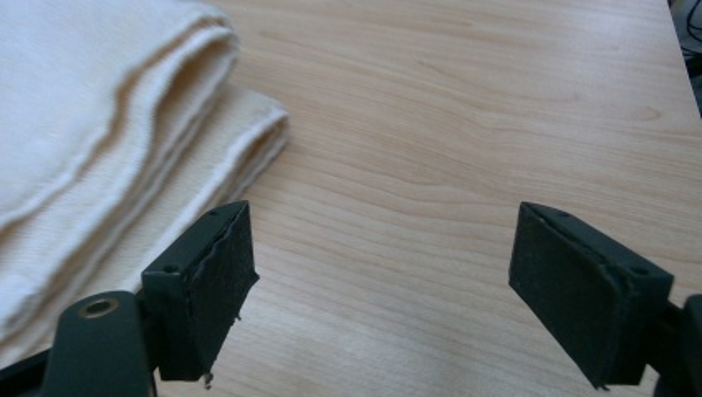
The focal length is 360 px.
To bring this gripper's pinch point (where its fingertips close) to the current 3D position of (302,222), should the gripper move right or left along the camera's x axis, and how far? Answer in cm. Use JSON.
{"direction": "left", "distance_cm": 3.0}

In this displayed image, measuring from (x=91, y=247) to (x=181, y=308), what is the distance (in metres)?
0.087

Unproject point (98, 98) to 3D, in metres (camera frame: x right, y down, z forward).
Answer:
(-0.097, -0.039, 0.137)

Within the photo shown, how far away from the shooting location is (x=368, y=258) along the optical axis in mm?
149

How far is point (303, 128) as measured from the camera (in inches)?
7.68

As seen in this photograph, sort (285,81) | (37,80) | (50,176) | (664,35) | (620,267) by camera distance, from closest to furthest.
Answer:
1. (620,267)
2. (50,176)
3. (37,80)
4. (285,81)
5. (664,35)

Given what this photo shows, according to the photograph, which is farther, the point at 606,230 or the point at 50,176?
the point at 606,230

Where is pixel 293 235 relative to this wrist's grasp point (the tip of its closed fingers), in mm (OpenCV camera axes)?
(-33, 7, 43)

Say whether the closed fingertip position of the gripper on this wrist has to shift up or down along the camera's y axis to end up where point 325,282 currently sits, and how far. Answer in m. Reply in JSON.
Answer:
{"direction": "down", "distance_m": 0.025}

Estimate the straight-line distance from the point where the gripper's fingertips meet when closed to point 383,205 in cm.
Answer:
5.2

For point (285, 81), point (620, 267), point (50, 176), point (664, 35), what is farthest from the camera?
point (664, 35)

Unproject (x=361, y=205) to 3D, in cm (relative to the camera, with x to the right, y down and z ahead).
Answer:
(0.6, 0.3, 16.4)

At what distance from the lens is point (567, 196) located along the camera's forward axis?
0.166 m

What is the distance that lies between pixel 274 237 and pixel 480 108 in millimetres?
135

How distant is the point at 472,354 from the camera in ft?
0.416

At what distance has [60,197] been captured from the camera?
12.3cm

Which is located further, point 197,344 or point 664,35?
point 664,35

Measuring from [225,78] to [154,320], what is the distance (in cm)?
11.8

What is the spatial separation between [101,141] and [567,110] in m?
0.226

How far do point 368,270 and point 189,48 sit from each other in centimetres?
11.1

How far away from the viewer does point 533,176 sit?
0.173 m

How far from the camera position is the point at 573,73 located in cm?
22.0

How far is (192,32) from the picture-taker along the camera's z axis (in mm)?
140

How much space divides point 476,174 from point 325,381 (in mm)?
114

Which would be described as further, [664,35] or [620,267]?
[664,35]

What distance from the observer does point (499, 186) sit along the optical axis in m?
0.170

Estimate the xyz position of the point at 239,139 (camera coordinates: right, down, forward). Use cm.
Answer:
(-4.8, -2.6, 15.6)
